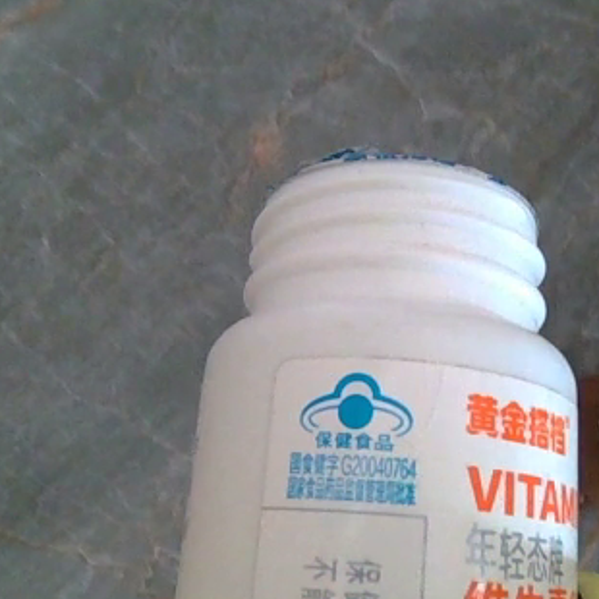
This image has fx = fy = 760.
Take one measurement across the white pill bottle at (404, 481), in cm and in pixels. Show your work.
True span: about 3.8 cm
Opposite edges: (194, 480), (576, 483)
Span in the image = sqrt((576 - 194)^2 + (483 - 480)^2) = 382 px
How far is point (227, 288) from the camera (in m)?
0.246
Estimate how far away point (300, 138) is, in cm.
27.1
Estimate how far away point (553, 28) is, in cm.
30.9
